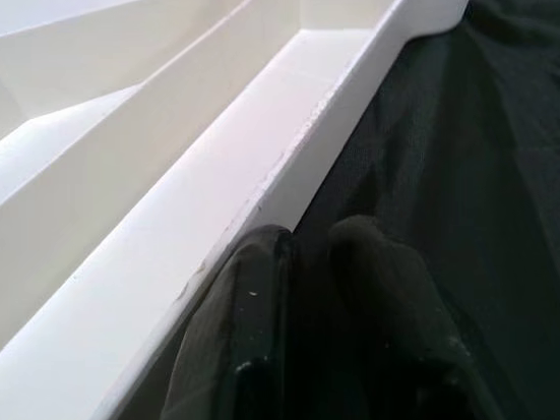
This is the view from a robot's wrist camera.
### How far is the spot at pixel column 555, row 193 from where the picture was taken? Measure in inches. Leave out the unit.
5.0

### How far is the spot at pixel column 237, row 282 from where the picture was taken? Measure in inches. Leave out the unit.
2.7

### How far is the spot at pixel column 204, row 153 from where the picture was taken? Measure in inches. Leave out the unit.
6.1

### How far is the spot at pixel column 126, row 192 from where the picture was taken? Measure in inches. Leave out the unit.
5.3

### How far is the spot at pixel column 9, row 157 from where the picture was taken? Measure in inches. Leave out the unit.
6.4

